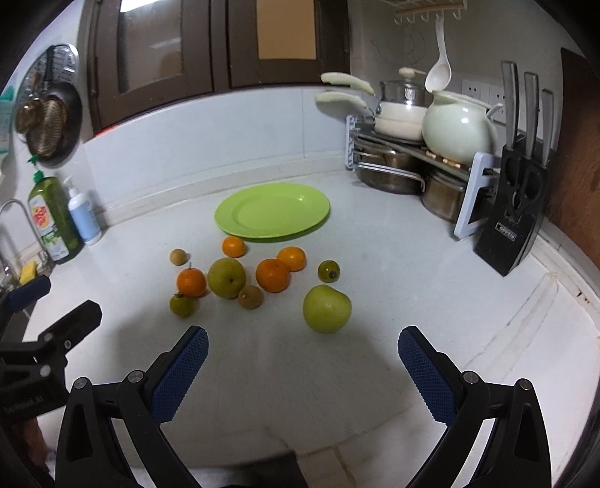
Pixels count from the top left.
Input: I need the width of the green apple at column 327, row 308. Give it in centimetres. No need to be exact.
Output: Close to 5 cm.
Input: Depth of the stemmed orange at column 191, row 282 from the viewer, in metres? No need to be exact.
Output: Approximately 0.26 m.
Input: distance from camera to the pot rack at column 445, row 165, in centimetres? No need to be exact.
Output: The camera is 32 cm from the pot rack at column 445, row 165.
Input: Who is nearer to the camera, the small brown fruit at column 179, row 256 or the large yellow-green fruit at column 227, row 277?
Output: The large yellow-green fruit, I think.
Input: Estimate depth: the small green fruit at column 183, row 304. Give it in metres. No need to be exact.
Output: About 0.24 m.
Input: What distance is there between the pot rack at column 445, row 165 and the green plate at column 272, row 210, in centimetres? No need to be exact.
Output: It's about 34 cm.
